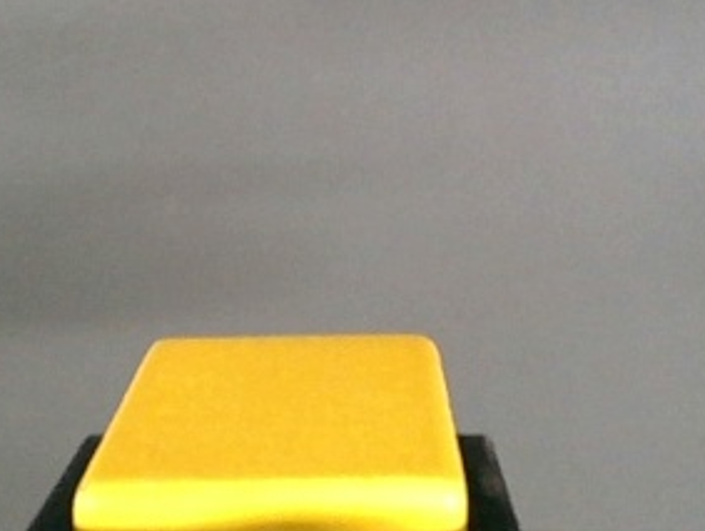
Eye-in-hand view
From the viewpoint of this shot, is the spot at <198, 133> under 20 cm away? no
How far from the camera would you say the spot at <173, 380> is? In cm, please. approx. 14.9 cm
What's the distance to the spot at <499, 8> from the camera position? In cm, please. approx. 38.5 cm
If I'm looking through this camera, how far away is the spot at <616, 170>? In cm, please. approx. 41.5 cm
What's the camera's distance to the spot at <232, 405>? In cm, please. approx. 14.1 cm
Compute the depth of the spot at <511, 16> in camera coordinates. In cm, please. approx. 38.6 cm
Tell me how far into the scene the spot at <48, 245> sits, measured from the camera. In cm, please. approx. 42.0 cm
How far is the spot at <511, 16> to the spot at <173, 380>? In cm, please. approx. 28.1 cm
